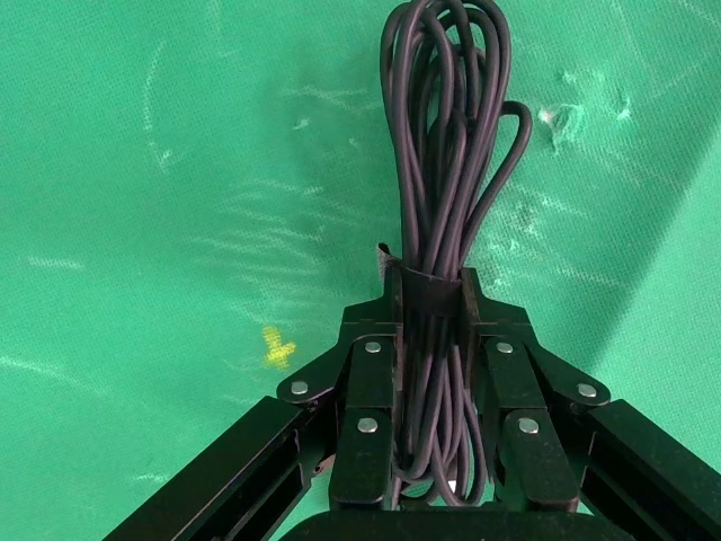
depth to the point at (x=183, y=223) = 0.179 meters
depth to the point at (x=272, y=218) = 0.176 meters
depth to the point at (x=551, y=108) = 0.161 meters
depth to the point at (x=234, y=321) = 0.184 meters
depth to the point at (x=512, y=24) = 0.157 meters
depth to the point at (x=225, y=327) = 0.184 meters
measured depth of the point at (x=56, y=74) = 0.172 meters
